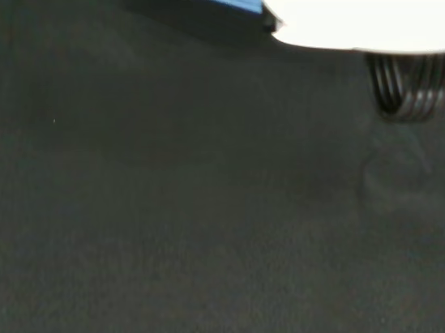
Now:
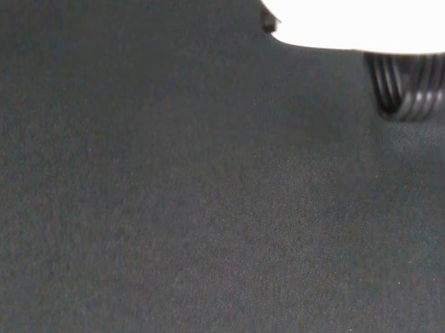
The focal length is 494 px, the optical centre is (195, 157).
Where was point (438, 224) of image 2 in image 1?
[413, 273]
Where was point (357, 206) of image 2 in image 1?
[348, 257]
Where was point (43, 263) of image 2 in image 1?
[90, 303]
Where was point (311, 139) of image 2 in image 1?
[309, 202]
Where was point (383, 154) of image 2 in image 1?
[367, 215]
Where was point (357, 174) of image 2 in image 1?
[347, 231]
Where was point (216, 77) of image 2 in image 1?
[234, 152]
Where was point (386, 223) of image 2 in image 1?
[371, 271]
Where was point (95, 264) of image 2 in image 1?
[133, 304]
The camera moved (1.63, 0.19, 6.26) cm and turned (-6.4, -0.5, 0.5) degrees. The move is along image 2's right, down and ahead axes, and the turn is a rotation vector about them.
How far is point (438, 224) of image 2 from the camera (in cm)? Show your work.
In image 1: (413, 273)
Lens distortion: small
Without the rotation = (413, 273) rotated by (6.4, 0.5, -0.5) degrees = (415, 214)
Disparity in x = 415 − 438 = -23 px
Pixels from centre = 415 − 195 = 220 px
Depth = (focal length × move right − pixels from centre × move ahead) ÷ disparity = (494 × 1.63 − 220 × 6.26) ÷ (-23) = (805.22 − 1377.2) ÷ (-23) = -571.98 ÷ (-23) = 24.9 cm
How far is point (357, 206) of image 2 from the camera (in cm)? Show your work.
In image 1: (348, 257)
Lens distortion: small
Without the rotation = (348, 257) rotated by (6.4, 0.5, -0.5) degrees = (351, 199)
Disparity in y = 199 − 206 = -7 px, too small to triangulate
Depth by eye ≈ 24.7 cm
